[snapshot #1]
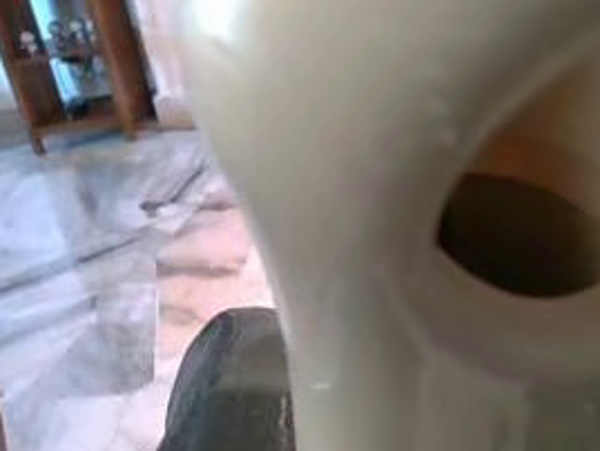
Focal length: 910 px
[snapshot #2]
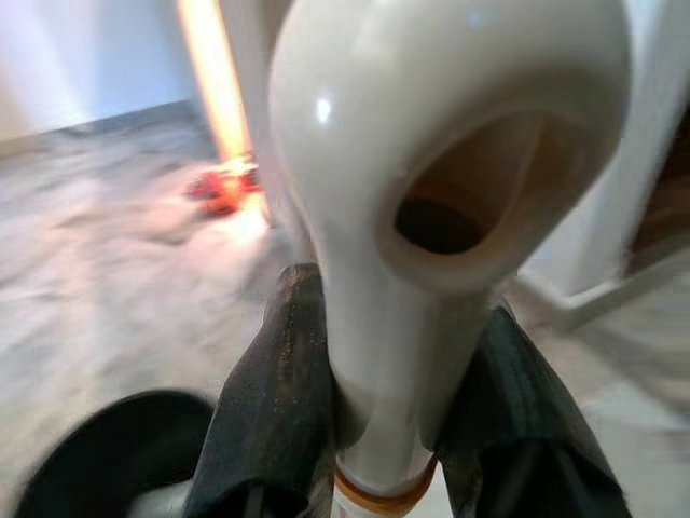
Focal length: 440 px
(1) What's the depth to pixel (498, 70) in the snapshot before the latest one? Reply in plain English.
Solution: Approximately 6.2 centimetres.
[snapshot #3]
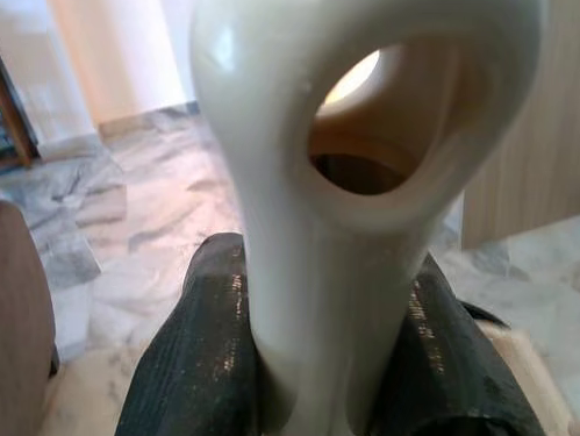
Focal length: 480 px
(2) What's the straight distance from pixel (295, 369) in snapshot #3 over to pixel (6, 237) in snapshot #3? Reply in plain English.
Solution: ~106.3 centimetres
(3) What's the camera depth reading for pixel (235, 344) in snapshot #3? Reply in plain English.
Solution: I'd estimate 6.4 centimetres.
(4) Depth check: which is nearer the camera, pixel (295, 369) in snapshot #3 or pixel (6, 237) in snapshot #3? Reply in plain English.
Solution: Pixel (295, 369) in snapshot #3, it seems.
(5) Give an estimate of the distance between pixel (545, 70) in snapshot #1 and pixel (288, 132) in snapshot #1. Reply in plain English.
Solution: ~1.9 centimetres
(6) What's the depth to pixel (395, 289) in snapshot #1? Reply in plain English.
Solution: Depth: 7.1 centimetres.
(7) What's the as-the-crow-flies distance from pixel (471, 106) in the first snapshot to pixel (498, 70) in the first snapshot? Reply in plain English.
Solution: Close to 0.3 centimetres.
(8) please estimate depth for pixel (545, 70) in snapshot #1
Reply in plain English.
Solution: I'd estimate 6.3 centimetres.
